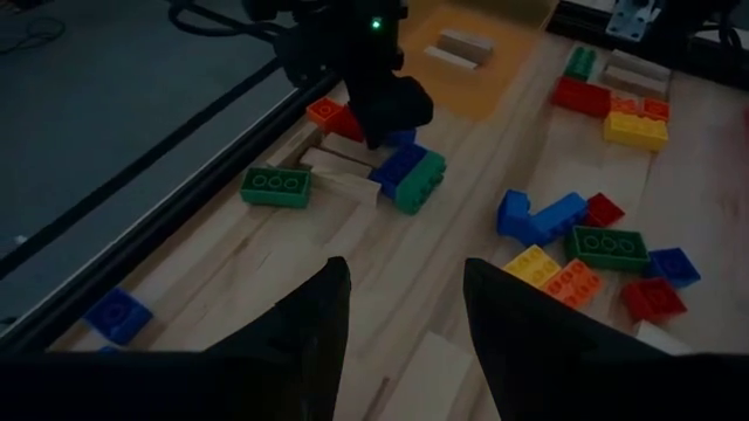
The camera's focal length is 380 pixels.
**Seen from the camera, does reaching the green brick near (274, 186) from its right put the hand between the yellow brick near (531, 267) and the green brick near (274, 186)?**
yes

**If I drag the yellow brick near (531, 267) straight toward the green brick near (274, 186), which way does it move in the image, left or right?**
left

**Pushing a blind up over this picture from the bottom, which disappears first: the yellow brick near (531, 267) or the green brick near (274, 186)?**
the yellow brick

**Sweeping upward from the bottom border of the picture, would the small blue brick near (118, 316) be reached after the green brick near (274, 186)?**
no

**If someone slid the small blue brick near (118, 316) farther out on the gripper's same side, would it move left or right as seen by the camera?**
left

